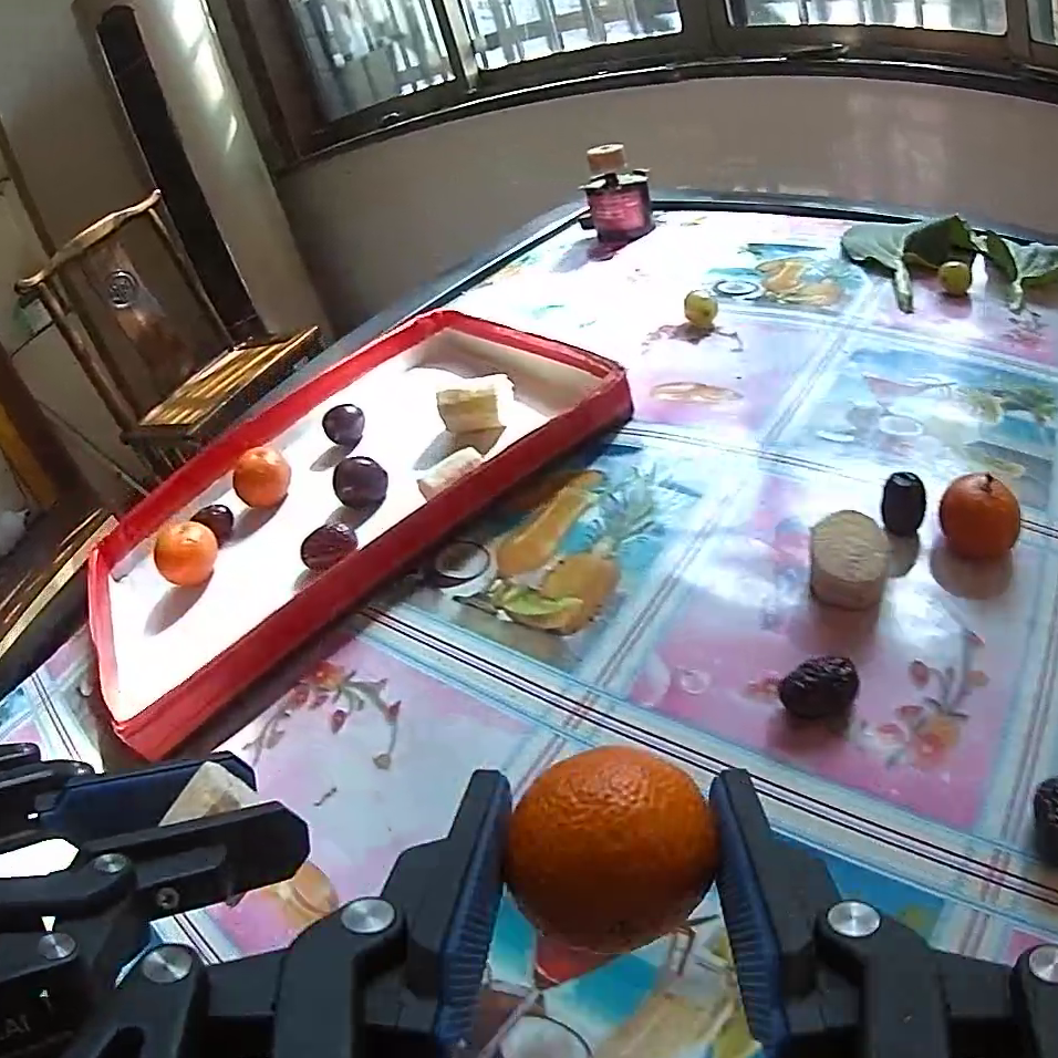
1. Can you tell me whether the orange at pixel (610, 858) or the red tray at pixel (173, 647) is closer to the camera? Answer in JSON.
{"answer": "orange"}
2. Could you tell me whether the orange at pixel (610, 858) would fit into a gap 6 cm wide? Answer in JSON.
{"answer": true}
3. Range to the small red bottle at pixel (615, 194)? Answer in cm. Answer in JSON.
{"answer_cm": 50.6}
